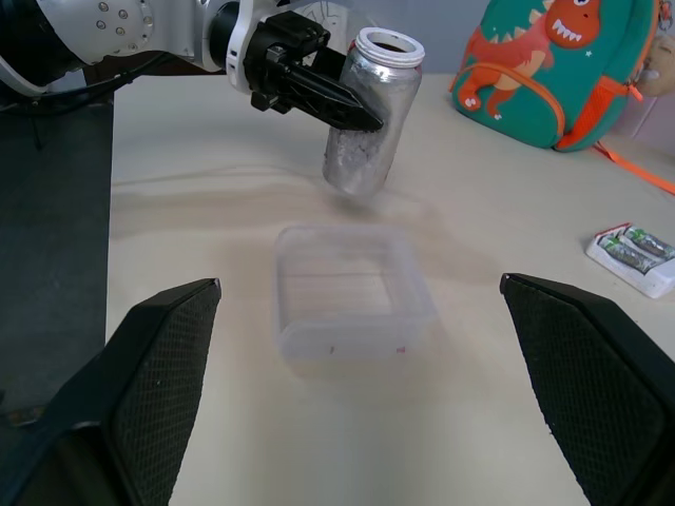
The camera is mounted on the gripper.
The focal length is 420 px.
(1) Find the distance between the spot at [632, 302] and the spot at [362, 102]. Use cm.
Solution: 29.6 cm.
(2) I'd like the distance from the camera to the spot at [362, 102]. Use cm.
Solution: 28.7 cm.
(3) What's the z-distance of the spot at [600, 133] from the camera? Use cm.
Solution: 58.5 cm.
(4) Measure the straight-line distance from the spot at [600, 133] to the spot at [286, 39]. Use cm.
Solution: 51.1 cm.
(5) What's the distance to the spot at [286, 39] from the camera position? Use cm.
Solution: 28.0 cm.
